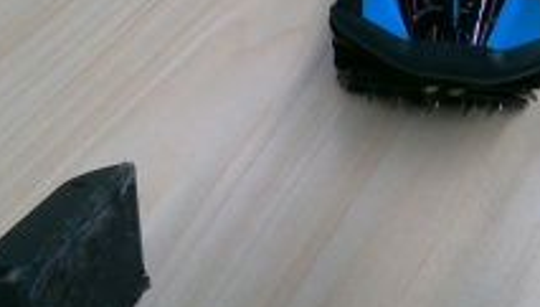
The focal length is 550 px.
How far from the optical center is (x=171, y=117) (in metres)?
0.179

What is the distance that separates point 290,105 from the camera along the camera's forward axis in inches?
6.99

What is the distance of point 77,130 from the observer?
0.180m

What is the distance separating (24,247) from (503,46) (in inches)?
4.97

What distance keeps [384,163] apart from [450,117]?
27mm

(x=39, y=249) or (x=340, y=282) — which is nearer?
(x=39, y=249)

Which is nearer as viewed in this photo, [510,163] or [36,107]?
[510,163]

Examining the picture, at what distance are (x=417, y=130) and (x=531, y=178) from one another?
0.036 meters

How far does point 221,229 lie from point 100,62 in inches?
3.11

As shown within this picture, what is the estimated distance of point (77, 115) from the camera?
0.183m

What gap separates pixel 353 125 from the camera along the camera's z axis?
0.171 metres

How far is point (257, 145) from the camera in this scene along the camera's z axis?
0.559 feet

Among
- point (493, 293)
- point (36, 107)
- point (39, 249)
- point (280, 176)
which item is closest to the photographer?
point (39, 249)

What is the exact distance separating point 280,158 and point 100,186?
0.269ft

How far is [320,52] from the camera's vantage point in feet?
0.617

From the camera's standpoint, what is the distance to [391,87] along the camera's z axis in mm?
169

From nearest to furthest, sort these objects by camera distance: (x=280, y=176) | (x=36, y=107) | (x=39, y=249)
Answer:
(x=39, y=249)
(x=280, y=176)
(x=36, y=107)

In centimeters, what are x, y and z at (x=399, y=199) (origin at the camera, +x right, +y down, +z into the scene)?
(3.7, 1.3, 15.6)

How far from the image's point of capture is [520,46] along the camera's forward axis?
5.62 inches

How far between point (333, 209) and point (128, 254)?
0.076 m

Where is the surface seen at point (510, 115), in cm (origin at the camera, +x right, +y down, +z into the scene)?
(7.6, -1.2, 16.8)

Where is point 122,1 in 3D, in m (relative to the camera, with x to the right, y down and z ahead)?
(-0.054, -0.057, 0.210)

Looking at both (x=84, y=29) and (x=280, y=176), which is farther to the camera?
(x=84, y=29)
